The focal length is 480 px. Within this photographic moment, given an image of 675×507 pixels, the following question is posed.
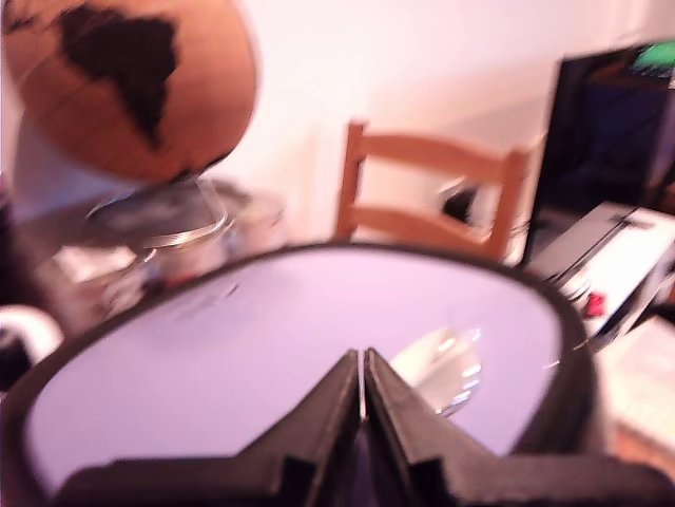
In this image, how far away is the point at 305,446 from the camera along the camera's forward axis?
0.269ft

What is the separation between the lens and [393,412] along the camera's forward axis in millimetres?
93

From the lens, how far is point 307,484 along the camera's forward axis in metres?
0.067

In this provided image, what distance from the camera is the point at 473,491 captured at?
5.2 centimetres

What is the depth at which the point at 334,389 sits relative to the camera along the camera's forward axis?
10.5 cm

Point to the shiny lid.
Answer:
(448,370)

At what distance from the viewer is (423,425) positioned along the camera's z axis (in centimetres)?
8.8

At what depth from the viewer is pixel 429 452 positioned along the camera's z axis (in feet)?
0.258

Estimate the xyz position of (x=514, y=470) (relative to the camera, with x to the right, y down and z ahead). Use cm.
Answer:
(2.0, 2.5, 5.5)

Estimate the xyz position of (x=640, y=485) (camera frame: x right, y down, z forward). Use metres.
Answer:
(0.032, 0.025, 0.052)

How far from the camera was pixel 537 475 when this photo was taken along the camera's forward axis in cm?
5.4

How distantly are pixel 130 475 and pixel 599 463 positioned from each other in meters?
0.055
